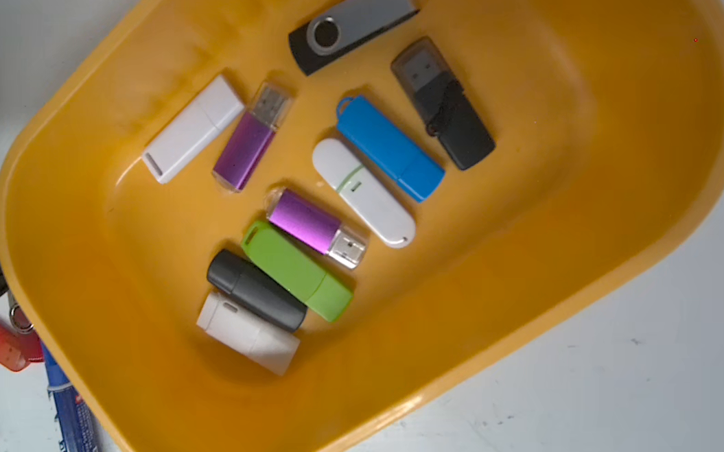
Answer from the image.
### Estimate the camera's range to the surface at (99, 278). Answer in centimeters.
20.5 centimeters.

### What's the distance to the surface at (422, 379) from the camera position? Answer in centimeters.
16.5 centimeters.

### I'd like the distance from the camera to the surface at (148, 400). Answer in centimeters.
18.9 centimeters.

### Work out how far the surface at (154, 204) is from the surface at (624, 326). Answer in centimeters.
22.5 centimeters.

